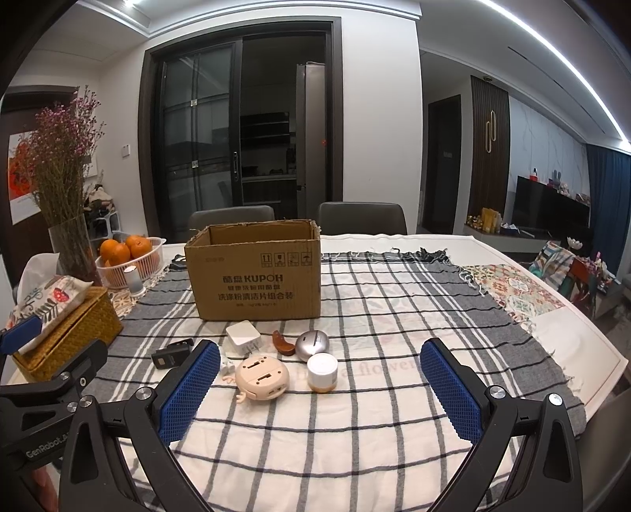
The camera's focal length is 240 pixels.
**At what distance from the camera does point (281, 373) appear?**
0.289 m

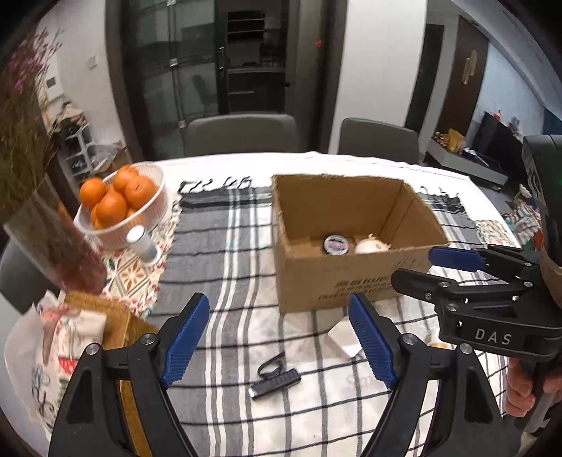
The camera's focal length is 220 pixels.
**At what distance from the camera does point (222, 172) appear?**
0.570 m

